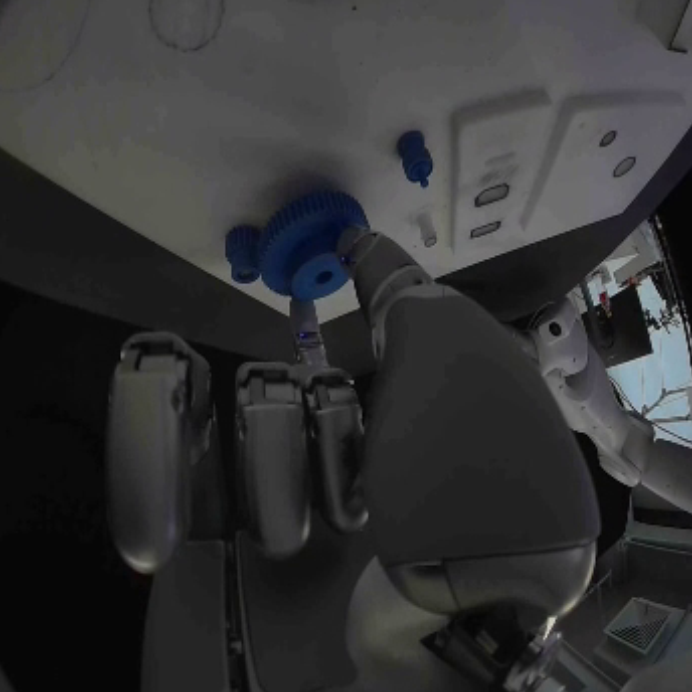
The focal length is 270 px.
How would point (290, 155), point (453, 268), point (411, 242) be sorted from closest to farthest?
point (290, 155)
point (411, 242)
point (453, 268)

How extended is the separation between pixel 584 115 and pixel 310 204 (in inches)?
6.03

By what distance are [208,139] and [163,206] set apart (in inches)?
1.57

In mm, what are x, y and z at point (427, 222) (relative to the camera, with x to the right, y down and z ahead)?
(53, -65, 165)

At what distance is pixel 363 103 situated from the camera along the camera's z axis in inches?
3.59

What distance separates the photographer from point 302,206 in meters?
0.124

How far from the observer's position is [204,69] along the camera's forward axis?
0.065 m

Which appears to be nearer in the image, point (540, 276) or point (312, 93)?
point (312, 93)

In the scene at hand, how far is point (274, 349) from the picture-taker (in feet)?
1.082

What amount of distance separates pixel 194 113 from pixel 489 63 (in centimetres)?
11.7

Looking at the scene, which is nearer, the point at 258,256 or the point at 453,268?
the point at 258,256

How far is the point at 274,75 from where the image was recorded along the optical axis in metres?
0.074

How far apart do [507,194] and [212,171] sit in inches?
6.68

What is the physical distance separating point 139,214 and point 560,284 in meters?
0.570

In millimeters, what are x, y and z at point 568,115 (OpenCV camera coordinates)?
(114, -97, 90)

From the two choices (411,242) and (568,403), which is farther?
(568,403)

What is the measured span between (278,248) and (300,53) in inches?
2.93

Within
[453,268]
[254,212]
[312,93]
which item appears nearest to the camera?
[312,93]

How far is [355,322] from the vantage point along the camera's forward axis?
32.8 centimetres

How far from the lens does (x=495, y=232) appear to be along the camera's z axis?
0.603 feet

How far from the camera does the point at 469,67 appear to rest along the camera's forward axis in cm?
7.8

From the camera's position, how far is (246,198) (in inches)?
4.77

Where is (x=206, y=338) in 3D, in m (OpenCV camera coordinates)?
(-0.141, -0.005, 0.254)
